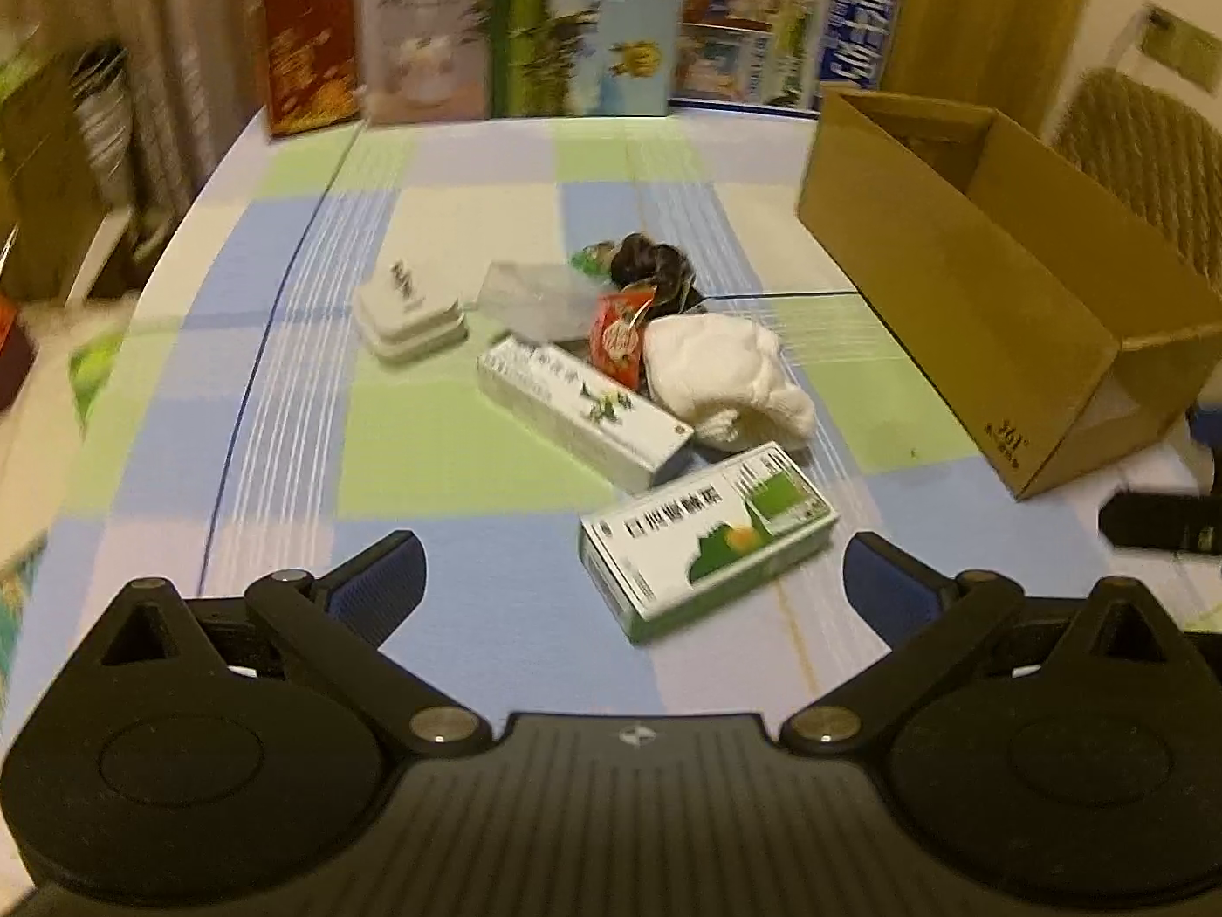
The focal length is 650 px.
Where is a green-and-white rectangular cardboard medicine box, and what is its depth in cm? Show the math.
Position in the image: (684, 548)
Edge pixels: (684, 477), (734, 597)
Apparent span = √((734 - 684)² + (597 - 477)²) = 130 px
Real span ≈ 6.3 cm
Distance from the camera = focal length × real span / apparent span = 650 × 6.3 / 130 = 31.5 cm
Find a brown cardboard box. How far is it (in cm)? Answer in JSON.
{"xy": [1057, 324], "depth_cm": 31.5}
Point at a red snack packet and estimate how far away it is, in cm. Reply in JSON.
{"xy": [616, 332], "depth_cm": 38.5}
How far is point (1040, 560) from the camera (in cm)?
33.2
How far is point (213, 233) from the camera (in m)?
0.478
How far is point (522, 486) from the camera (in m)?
0.343
